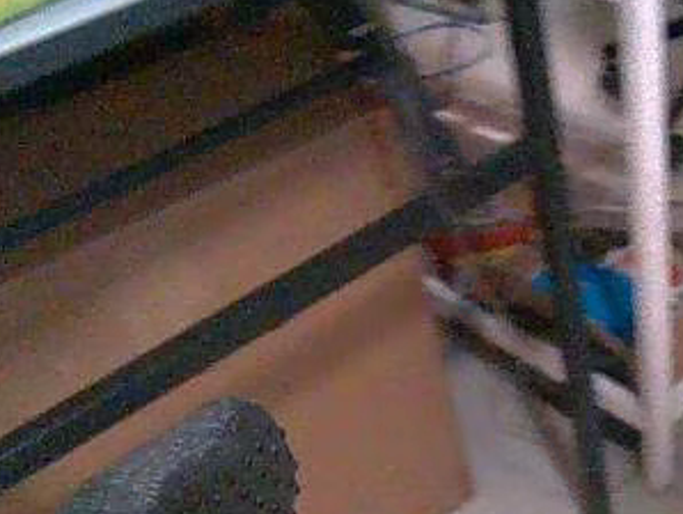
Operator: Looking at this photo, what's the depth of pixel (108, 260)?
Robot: 71.0 centimeters.
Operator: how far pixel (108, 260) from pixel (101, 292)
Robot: 2.5 centimeters.
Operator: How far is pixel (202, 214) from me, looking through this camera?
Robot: 74.0 centimeters.
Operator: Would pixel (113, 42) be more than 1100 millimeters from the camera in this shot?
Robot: No.
